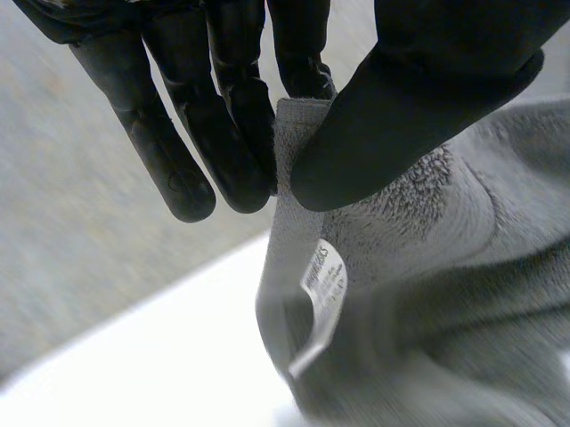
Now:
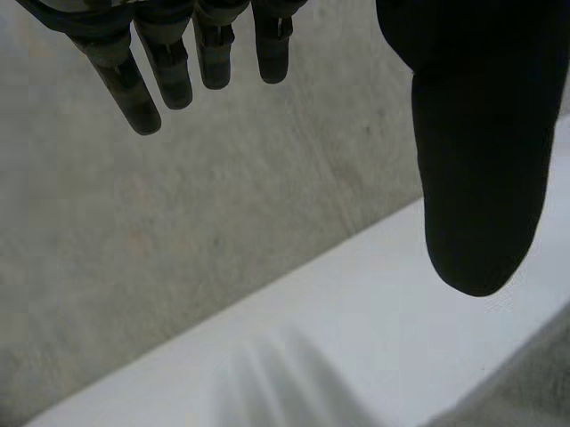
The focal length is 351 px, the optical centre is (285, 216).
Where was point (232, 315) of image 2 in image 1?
[179, 290]
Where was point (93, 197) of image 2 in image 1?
[62, 199]
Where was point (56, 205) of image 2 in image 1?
[30, 205]
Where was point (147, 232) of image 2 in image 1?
[108, 226]
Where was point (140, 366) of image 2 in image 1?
[105, 331]
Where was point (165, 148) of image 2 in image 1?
[122, 158]
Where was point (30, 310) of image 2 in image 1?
[10, 290]
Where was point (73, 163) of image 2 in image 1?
[43, 170]
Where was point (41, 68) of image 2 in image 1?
[12, 91]
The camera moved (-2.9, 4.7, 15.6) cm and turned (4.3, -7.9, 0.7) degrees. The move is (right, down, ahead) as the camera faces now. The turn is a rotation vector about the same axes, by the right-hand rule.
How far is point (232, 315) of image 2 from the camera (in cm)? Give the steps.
Same point in image 1: (179, 290)
Lens distortion: small
Corrected for the turn = (179, 290) rotated by (-4.3, 7.9, -0.7) degrees = (230, 316)
Disparity in x = 230 − 232 = -2 px, too small to triangulate
Estimated depth ≈ 50.5 cm
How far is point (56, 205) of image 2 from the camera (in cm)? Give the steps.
Same point in image 1: (30, 205)
Lens distortion: small
Corrected for the turn = (30, 205) rotated by (-4.3, 7.9, -0.7) degrees = (97, 234)
Disparity in x = 97 − 56 = 41 px
Pixels from centre = 97 − 285 = -188 px
Depth = (focal length × move right − pixels from centre × move ahead) / disparity = (351 × (-2.9) − (-188) × 15.6) / 41 = (-1017.9 − (-2932.8)) / 41 = 1914.9 / 41 = 46.7 cm
